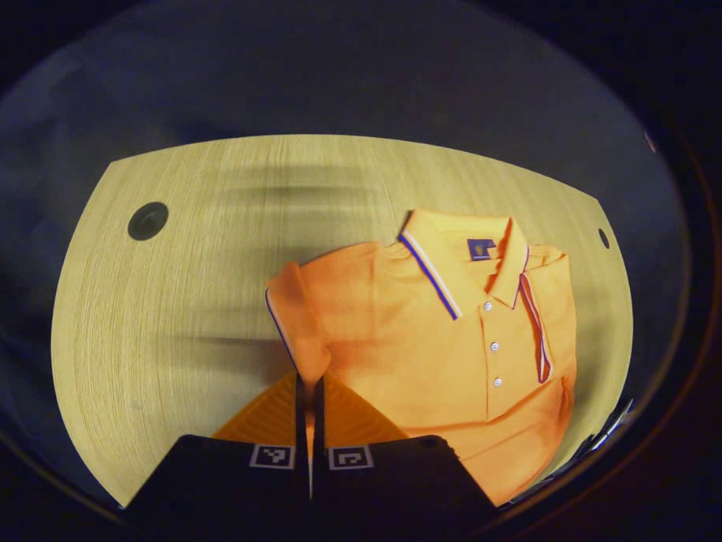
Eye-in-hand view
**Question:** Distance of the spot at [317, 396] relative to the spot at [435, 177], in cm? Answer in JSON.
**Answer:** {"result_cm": 29.7}

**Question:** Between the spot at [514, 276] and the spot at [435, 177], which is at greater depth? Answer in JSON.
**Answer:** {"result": "spot at [435, 177]"}

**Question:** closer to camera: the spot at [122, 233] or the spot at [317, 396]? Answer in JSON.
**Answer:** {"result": "spot at [317, 396]"}

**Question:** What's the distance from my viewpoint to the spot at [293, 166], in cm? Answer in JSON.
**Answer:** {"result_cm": 25.5}

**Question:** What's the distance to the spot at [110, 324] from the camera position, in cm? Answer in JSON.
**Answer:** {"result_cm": 14.8}

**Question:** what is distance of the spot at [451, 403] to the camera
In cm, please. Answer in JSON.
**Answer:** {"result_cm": 19.2}

